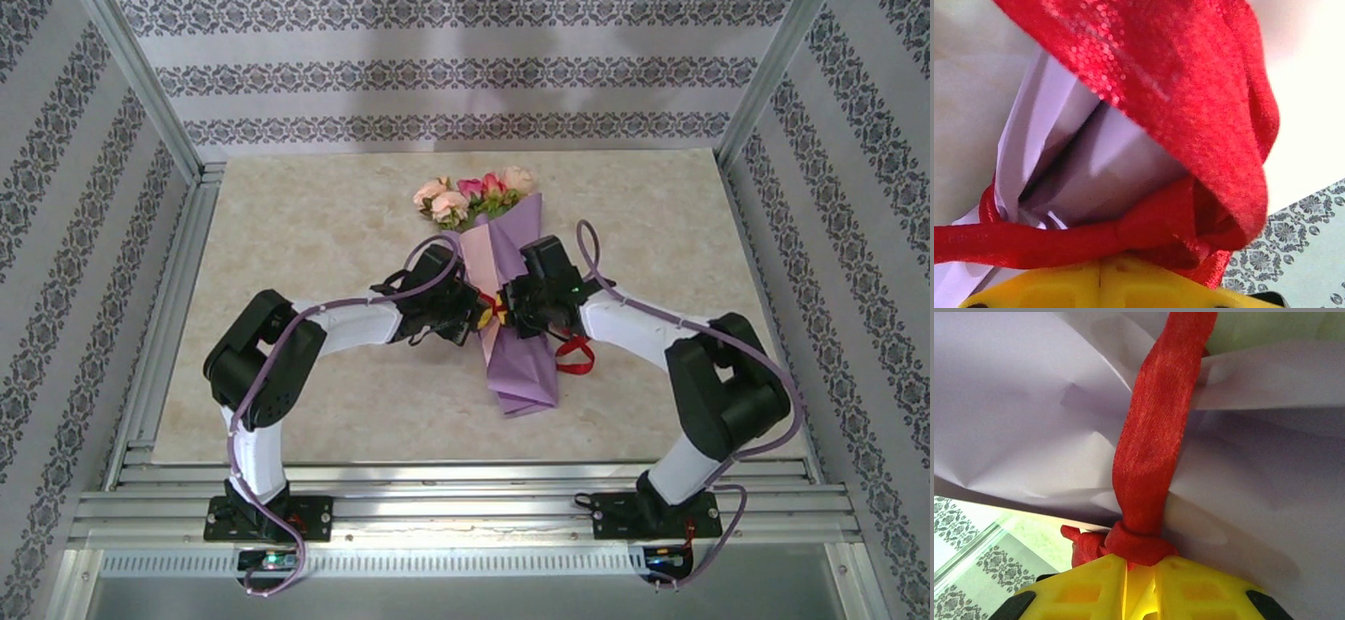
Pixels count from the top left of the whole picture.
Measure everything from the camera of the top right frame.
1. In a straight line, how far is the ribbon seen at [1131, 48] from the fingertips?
My estimate: 60 millimeters.
